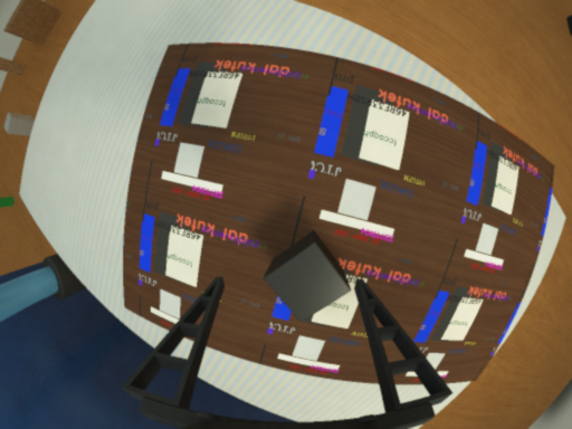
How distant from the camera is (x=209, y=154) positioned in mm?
239

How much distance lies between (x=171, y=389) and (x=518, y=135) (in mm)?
1721

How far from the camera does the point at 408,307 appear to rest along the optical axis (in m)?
0.236

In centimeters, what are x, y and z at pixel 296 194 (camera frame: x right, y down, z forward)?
(1.1, -2.0, 23.5)

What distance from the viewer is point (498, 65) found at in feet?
2.217

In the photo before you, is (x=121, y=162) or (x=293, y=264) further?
(x=121, y=162)

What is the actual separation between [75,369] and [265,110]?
2.143 ft

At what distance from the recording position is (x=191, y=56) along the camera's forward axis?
22.7cm

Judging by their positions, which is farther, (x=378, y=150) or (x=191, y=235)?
(x=191, y=235)

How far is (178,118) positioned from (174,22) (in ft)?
0.530

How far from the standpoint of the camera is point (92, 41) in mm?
239

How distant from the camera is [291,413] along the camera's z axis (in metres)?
0.276

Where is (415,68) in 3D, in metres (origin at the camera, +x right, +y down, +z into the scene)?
(0.149, -0.169, 0.205)

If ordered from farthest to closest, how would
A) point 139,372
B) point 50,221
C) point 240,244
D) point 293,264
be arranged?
1. point 50,221
2. point 240,244
3. point 293,264
4. point 139,372

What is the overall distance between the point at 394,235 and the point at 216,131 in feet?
0.728

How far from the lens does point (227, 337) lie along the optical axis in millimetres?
264

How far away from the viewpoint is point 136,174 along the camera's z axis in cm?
25.1
